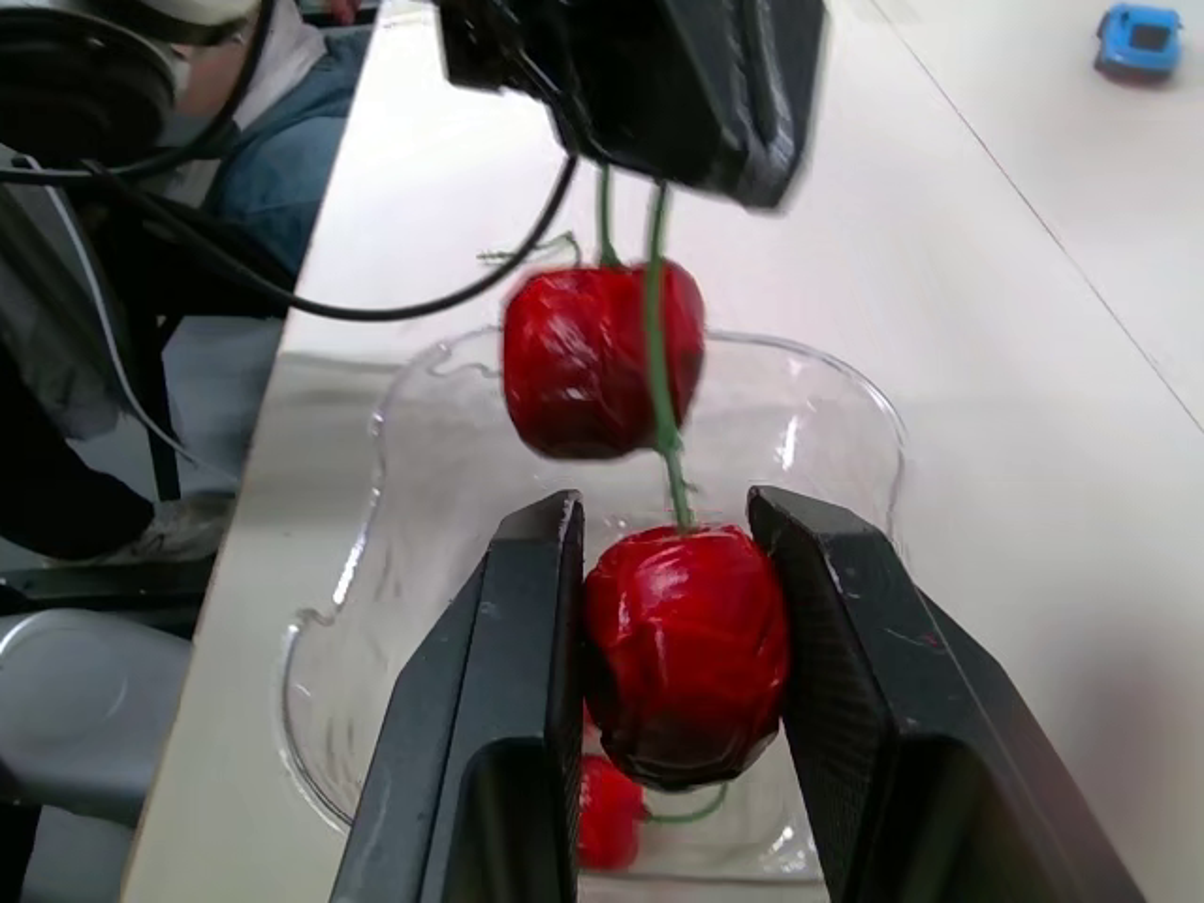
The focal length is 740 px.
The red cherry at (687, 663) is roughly 2.0 cm across.
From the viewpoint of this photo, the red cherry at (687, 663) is 7.0 cm away.
